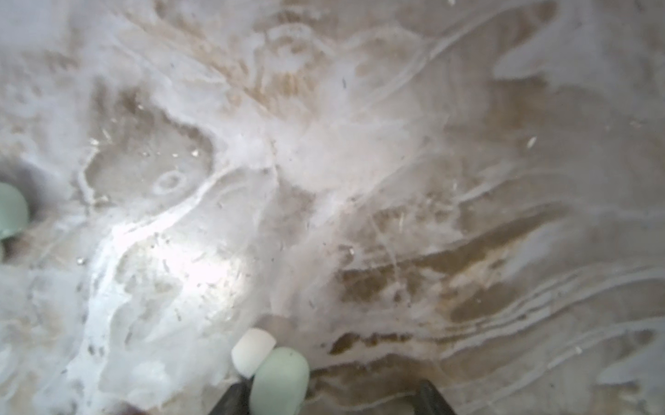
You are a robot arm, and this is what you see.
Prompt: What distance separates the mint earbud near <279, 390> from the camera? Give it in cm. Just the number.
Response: 8.6

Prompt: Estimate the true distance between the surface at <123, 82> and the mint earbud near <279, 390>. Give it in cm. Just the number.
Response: 8.8

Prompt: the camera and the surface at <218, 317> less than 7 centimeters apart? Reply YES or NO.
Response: NO

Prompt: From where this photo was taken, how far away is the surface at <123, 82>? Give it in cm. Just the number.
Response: 8.1

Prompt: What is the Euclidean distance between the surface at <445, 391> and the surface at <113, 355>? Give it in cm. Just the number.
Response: 10.3

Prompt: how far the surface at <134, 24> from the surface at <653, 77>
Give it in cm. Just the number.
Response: 13.4

